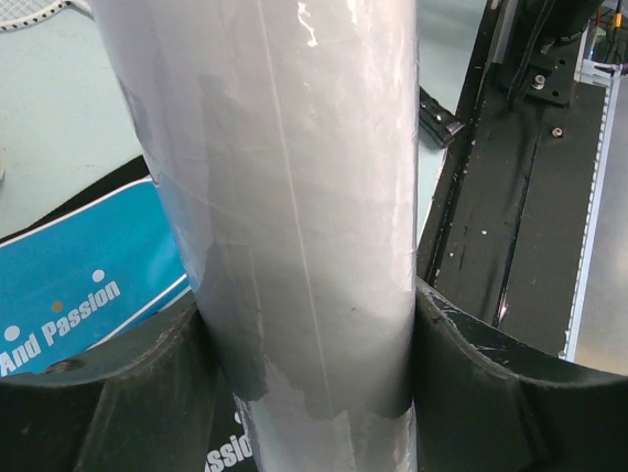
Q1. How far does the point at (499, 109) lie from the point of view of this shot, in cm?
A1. 42.3 centimetres.

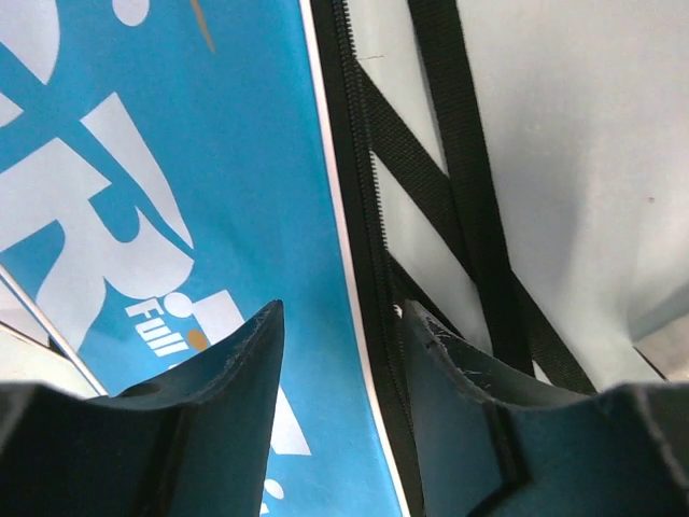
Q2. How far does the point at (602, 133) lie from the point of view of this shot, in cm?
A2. 18.5 centimetres.

